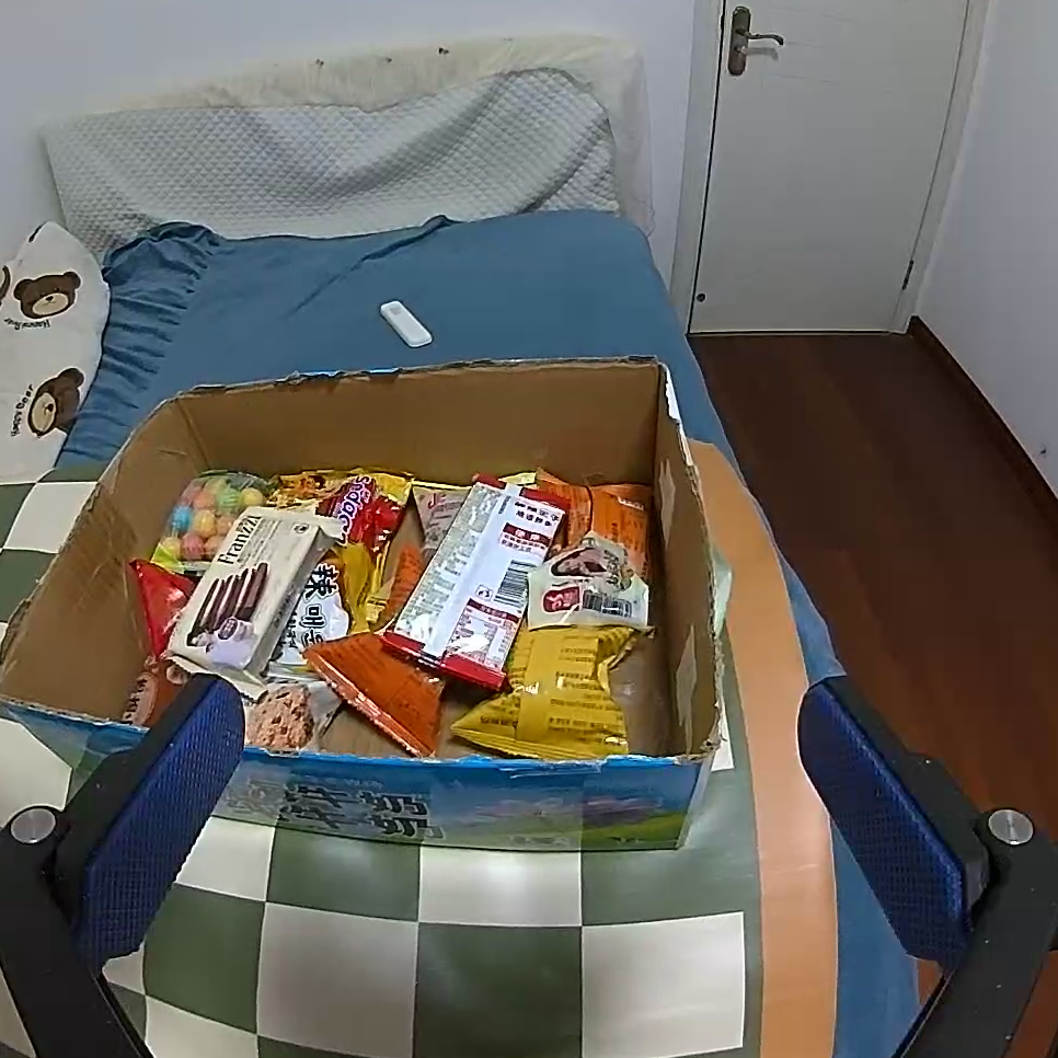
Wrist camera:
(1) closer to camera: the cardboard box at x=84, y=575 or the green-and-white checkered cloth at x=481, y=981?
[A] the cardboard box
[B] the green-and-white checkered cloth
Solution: B
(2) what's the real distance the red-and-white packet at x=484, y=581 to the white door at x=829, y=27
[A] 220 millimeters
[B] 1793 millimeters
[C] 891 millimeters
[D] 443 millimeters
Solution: B
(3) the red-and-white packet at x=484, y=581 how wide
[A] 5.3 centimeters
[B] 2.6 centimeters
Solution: A
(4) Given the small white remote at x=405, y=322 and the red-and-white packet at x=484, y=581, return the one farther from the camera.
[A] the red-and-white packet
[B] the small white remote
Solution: B
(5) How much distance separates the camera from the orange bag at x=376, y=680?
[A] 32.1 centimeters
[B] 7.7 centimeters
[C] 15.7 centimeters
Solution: A
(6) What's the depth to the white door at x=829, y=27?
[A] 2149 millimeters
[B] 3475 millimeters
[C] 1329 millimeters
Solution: C
